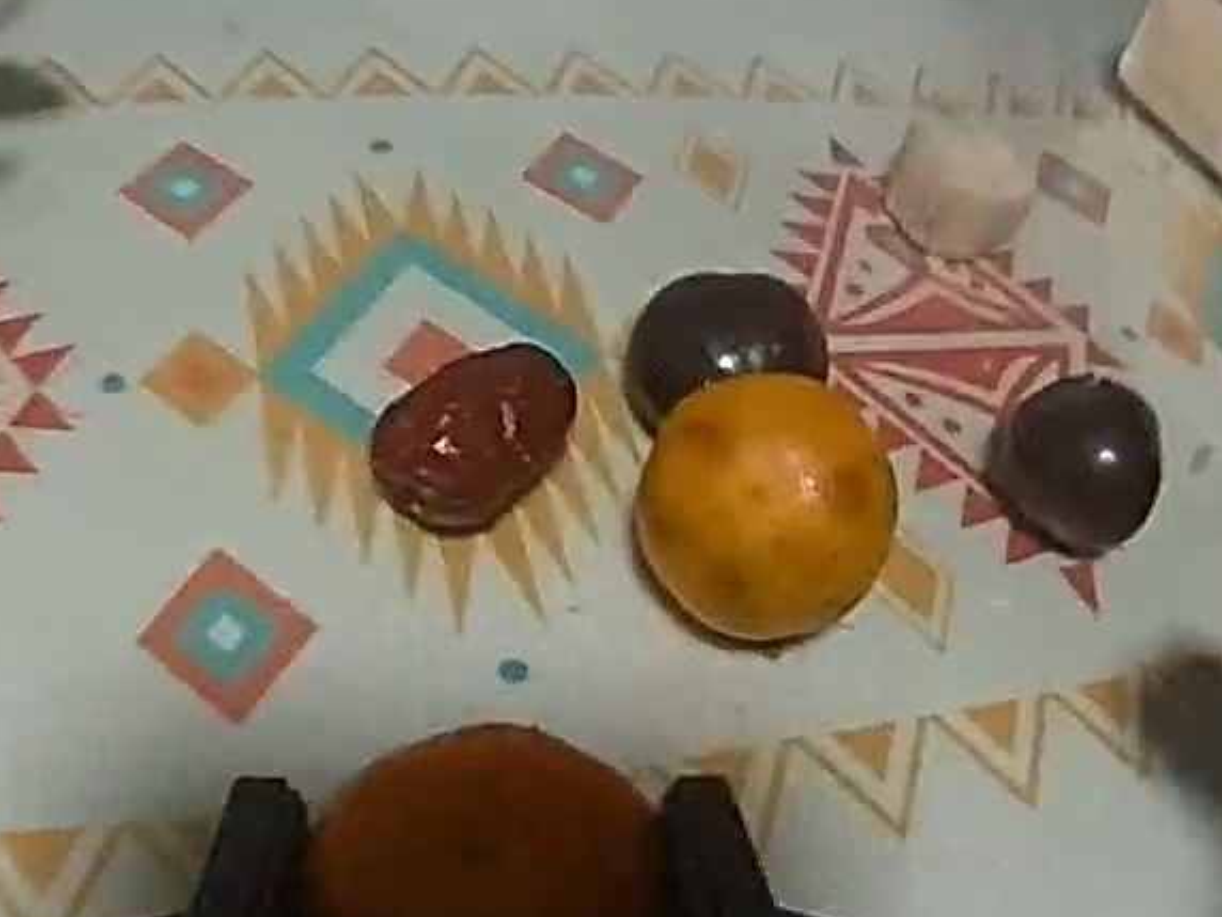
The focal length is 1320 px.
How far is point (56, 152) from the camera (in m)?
0.22
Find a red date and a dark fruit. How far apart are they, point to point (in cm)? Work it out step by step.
Red date: pixel (466, 447), depth ≈ 17.1 cm
Dark fruit: pixel (714, 323), depth ≈ 18.2 cm
Offset in the image plane ≈ 3.9 cm
Depth offset = 18.2 - 17.1 = 1.1 cm
Straight-line distance = √(offset in the image plane² + depth offset²) = √(3.9² + 1.1²) = 4.1 cm
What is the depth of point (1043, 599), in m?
0.19
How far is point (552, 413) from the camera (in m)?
0.18
